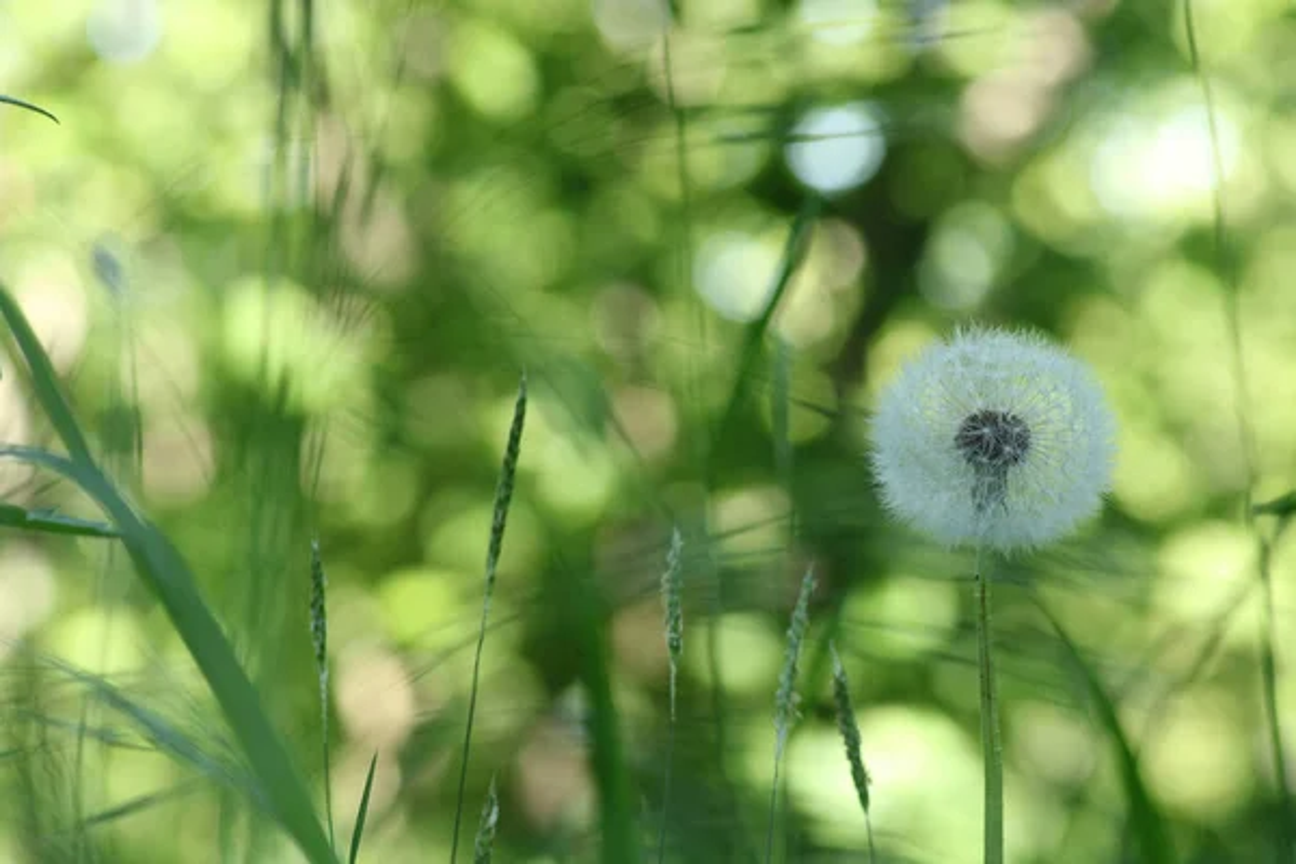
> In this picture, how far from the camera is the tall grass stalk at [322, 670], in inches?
Close to 15.0 in.
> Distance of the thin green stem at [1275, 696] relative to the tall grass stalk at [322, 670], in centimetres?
Estimated: 18.5 cm.
